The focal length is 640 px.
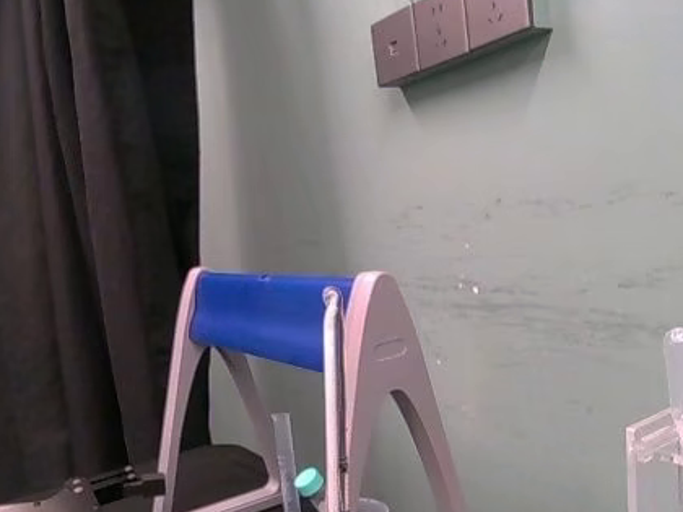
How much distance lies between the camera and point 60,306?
1.050m

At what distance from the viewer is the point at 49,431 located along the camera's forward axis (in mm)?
1160

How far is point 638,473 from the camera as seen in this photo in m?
0.337

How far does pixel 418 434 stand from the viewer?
1.507ft

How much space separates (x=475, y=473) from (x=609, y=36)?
0.580 m

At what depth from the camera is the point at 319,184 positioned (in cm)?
113.7

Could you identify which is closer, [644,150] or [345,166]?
[644,150]

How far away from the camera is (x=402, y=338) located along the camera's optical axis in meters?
0.437

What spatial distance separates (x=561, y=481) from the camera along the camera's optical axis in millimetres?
784

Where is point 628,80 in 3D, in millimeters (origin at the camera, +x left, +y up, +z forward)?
(-287, 175, 675)

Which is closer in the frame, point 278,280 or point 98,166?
point 278,280

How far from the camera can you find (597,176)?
711mm

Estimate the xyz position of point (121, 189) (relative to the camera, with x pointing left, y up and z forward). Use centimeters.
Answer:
(34.4, 10.3, 98.6)

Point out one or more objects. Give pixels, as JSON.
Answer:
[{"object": "rod", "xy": [334, 442]}]

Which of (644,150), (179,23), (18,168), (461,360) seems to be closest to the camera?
(644,150)

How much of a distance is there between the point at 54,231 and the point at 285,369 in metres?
0.514

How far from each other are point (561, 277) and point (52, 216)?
0.807m

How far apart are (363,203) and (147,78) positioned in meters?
0.517
